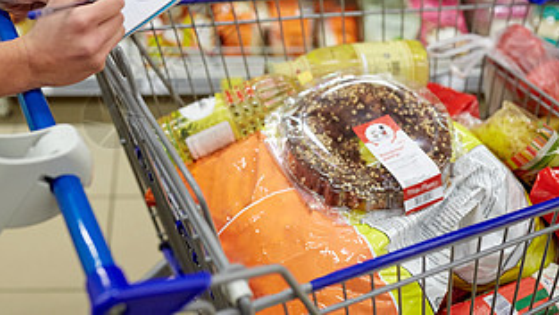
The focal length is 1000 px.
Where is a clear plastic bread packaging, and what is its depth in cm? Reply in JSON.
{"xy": [365, 144], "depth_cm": 124.2}
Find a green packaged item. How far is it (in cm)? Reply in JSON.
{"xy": [225, 115], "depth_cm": 135.7}
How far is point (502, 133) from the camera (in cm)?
139.0
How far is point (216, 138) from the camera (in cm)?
135.4
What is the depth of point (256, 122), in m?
1.377
